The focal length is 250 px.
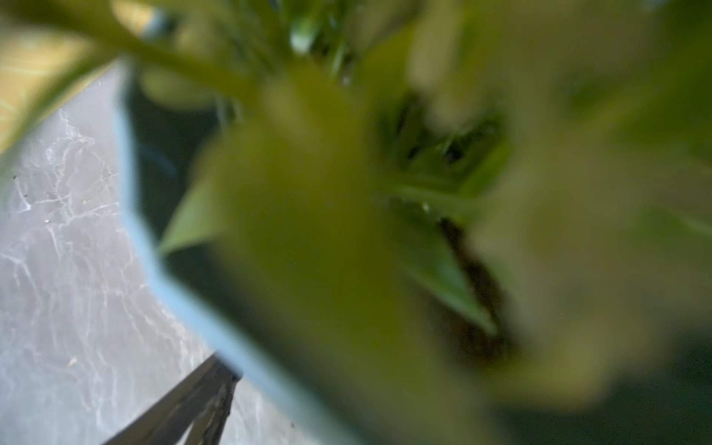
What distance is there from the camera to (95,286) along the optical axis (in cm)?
14.1

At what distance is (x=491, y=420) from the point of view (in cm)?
6.4

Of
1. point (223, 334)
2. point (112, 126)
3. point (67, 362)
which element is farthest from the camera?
point (112, 126)

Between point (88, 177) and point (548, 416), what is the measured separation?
0.263 metres

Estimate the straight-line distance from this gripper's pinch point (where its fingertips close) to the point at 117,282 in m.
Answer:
0.147

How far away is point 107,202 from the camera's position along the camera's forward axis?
0.525ft

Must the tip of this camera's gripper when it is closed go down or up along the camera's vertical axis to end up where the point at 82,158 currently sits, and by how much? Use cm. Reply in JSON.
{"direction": "up", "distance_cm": 8.7}

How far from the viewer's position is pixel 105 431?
4.60 inches

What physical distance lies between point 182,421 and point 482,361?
8.5 cm

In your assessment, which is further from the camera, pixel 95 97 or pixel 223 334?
pixel 95 97

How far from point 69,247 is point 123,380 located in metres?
0.084

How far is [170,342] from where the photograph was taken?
0.433ft

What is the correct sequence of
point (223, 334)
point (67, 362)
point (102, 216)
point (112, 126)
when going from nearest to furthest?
point (223, 334), point (67, 362), point (102, 216), point (112, 126)

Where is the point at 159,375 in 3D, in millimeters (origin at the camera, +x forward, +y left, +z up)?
(126, 101, -76)

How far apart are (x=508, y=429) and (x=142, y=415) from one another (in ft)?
0.309

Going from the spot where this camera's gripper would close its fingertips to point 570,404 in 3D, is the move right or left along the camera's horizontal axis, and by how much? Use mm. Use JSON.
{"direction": "right", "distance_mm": 55}

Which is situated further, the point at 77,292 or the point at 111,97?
the point at 111,97

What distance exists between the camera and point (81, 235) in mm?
151

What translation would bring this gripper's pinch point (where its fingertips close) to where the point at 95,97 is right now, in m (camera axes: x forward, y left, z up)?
(0.097, 0.204, 0.136)

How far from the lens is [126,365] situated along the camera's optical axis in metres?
0.127

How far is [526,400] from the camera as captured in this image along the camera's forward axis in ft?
0.220

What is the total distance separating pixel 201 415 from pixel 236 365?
47 millimetres

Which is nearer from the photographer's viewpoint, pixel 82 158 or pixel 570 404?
pixel 570 404

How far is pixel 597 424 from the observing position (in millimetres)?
68

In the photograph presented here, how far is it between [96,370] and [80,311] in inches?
1.28

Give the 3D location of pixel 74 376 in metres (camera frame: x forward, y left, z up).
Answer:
(0.124, 0.142, -0.076)

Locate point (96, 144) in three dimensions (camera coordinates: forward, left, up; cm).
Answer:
(17.7, 18.6, 4.7)
